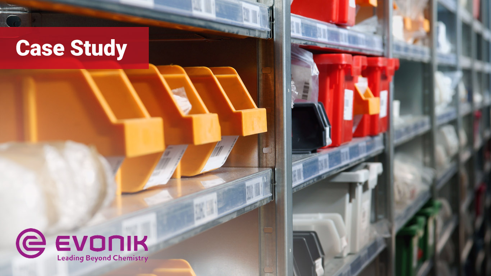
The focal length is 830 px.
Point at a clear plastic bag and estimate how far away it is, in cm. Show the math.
Pixel: (304, 76)
Edges: (298, 46), (309, 101)
Span in pixels = √((309 − 298)² + (101 − 46)²) = 56 px
Actual span ≈ 12.7 cm
Depth = focal length × actual span ÷ span in pixels = 830 × 12.7 ÷ 56 = 188.2 cm
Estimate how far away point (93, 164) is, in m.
1.17
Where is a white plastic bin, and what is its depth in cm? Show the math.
Pixel: (325, 231)
Edges: (296, 214), (347, 249)
Span in pixels = √((347 − 296)² + (249 − 214)²) = 62 px
Actual span ≈ 15.2 cm
Depth = focal length × actual span ÷ span in pixels = 830 × 15.2 ÷ 62 = 203.5 cm
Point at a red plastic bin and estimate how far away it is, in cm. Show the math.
Pixel: (338, 92)
Edges: (335, 53), (340, 144)
Span in pixels = √((340 − 335)² + (144 − 53)²) = 91 px
Actual span ≈ 21.8 cm
Depth = focal length × actual span ÷ span in pixels = 830 × 21.8 ÷ 91 = 198.8 cm
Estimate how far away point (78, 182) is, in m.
1.15
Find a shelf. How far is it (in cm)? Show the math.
Pixel: (333, 160)
Edges: (292, 175), (383, 140)
Span in pixels = √((383 − 292)² + (175 − 140)²) = 97 px
Actual span ≈ 21.8 cm
Depth = focal length × actual span ÷ span in pixels = 830 × 21.8 ÷ 97 = 186.5 cm
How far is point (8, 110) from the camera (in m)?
1.20
